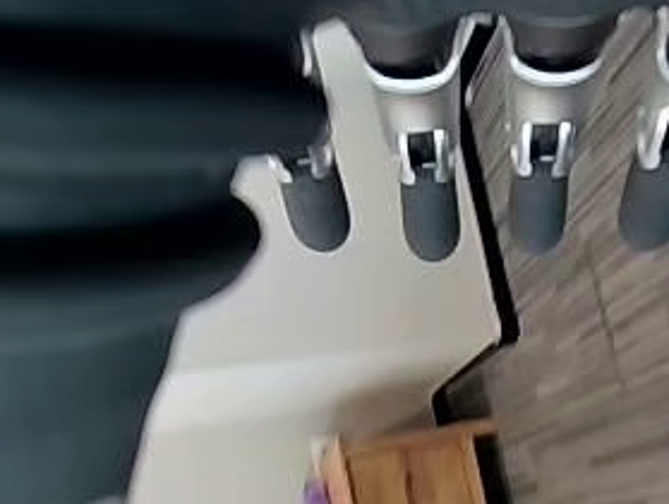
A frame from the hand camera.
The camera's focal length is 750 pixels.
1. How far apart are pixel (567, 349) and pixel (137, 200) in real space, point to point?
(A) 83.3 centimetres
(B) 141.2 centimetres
B
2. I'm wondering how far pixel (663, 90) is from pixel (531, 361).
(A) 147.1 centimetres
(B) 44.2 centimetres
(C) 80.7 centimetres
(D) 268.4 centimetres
A
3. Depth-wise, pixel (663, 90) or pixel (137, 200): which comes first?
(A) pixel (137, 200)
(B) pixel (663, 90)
A
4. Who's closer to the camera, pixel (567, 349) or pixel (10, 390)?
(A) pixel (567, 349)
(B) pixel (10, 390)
B
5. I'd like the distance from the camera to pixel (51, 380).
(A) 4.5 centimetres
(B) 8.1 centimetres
B
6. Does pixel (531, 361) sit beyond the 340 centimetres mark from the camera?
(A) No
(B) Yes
A
